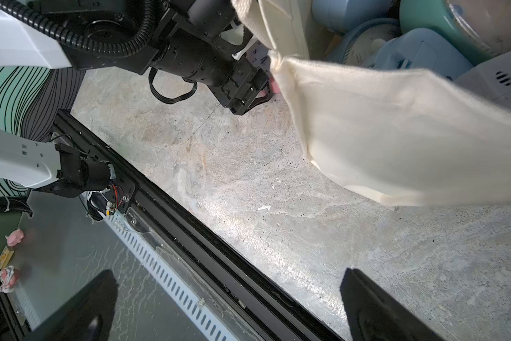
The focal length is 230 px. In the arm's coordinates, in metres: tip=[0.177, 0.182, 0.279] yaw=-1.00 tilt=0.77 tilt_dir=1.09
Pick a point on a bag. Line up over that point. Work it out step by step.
Bag: at (410, 141)
Where the gripper would land: (307, 222)
Gap right in the picture ~ 0.080 m
Gap up in the picture ~ 0.060 m
Picture right, in the arm's axes = (cos(yaw), sin(yaw)) = (cos(-1.00), sin(-1.00)) = (0.540, -0.841)
Picture up, in the arm's axes = (-sin(yaw), cos(yaw)) = (0.841, 0.540)
Move = gap right * picture right + gap up * picture up = 0.080 * (0.540, -0.841) + 0.060 * (0.841, 0.540) = (0.094, -0.035) m
Goal = tip + move = (0.177, 0.182) + (0.094, -0.035) = (0.271, 0.147) m
Length of the move = sqrt(0.094**2 + (-0.035)**2) = 0.100 m
Lined up to begin with (within 0.02 m)? 0.100 >= 0.02, so no
